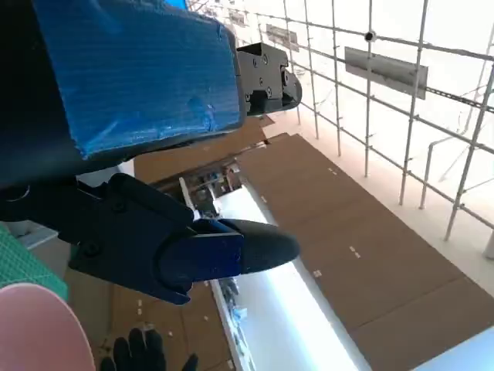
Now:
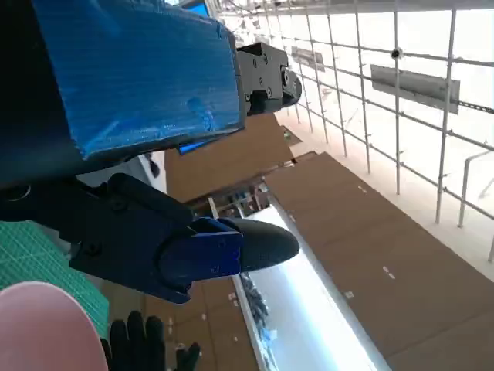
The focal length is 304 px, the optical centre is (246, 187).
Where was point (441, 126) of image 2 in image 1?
[408, 111]
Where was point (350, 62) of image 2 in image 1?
[324, 43]
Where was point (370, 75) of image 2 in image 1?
[343, 57]
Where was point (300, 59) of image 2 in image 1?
[275, 37]
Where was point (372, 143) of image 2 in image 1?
[343, 126]
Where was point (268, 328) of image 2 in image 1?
[238, 307]
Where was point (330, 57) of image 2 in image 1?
[305, 37]
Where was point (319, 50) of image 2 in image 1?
[294, 29]
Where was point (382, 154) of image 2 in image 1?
[352, 138]
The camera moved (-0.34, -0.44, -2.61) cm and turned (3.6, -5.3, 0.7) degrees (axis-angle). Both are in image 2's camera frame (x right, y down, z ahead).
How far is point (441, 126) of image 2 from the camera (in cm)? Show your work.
Match in image 1: (408, 111)
Lens distortion: small
Corrected for the turn = (408, 111) rotated by (-3.6, 5.3, -0.7) degrees = (443, 125)
Parallax in x = 443 - 441 = 2 px, too small to triangulate
Depth ≈ 279.1 cm
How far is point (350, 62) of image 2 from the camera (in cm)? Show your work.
Match in image 1: (324, 43)
Lens distortion: small
Corrected for the turn = (324, 43) rotated by (-3.6, 5.3, -0.7) degrees = (350, 61)
Parallax in y = 61 - 62 = -1 px, too small to triangulate
Depth ≈ 363.1 cm
